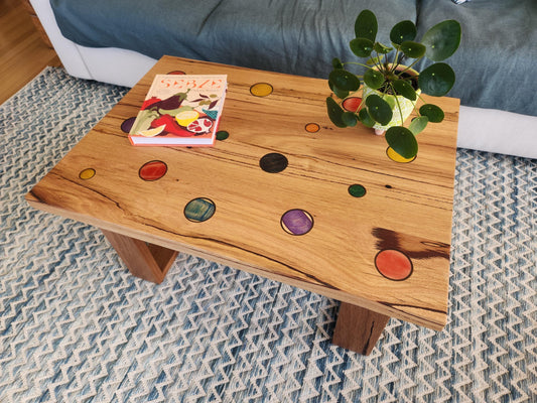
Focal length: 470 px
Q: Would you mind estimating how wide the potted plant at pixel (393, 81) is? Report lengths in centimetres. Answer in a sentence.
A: Side to side, the width of the potted plant at pixel (393, 81) is about 32.3 cm.
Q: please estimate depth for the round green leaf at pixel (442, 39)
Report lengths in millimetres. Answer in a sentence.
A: From the viewpoint of this photo, the round green leaf at pixel (442, 39) is 984 mm away.
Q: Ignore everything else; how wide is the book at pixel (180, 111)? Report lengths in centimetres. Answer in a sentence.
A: To fit around the book at pixel (180, 111), the fingers should spread 21.4 cm.
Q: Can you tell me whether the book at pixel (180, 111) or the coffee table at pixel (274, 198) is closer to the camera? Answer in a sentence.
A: Depth-wise, of the book at pixel (180, 111) and the coffee table at pixel (274, 198), the nearer is the coffee table.
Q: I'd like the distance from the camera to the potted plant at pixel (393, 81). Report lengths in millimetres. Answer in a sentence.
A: In camera coordinates, the potted plant at pixel (393, 81) has a depth of 1078 mm.
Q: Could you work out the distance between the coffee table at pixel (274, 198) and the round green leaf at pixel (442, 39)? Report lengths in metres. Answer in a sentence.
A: The real-world distance between the coffee table at pixel (274, 198) and the round green leaf at pixel (442, 39) is approximately 0.495 m.
